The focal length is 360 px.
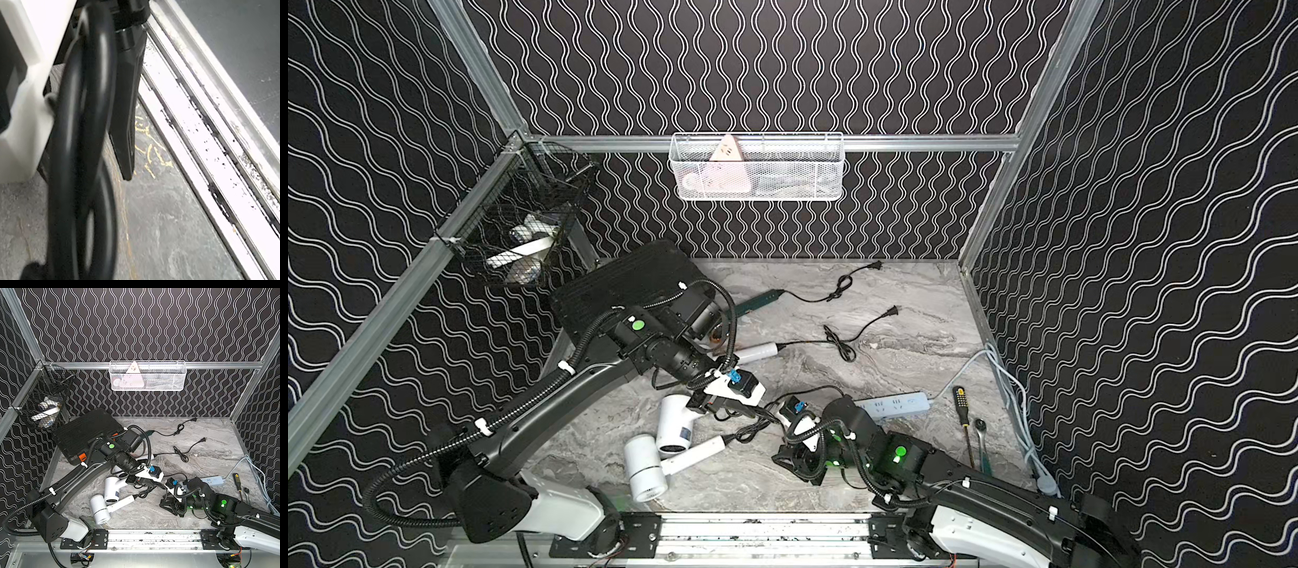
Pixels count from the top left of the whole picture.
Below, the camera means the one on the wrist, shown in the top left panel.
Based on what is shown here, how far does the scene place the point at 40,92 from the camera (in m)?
0.119

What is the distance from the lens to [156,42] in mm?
383

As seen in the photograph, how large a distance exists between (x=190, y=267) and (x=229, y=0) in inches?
9.99

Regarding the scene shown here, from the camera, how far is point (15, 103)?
0.358ft

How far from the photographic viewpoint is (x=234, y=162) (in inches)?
14.51

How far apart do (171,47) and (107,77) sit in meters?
0.323

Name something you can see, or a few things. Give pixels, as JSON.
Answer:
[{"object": "black cord", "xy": [79, 122]}]

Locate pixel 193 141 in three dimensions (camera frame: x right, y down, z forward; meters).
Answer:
(0.047, -0.002, 0.364)

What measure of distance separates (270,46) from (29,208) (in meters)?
0.281

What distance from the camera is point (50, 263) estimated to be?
0.249 feet

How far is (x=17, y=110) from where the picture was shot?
0.357 feet

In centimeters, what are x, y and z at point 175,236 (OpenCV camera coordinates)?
(2.6, 7.6, 34.4)

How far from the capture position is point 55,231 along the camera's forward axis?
0.241 ft

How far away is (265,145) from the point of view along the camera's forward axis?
36.8cm

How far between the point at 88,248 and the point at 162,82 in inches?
12.05
